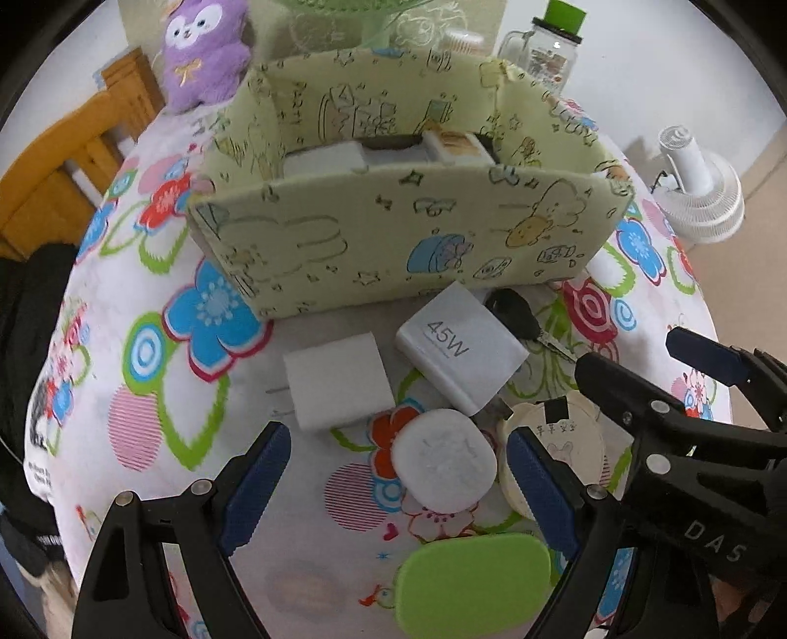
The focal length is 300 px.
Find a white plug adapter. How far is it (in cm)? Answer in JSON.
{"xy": [460, 347], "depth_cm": 14.4}
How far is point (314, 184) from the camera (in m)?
0.080
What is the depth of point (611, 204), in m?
0.102
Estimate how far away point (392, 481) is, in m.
0.145
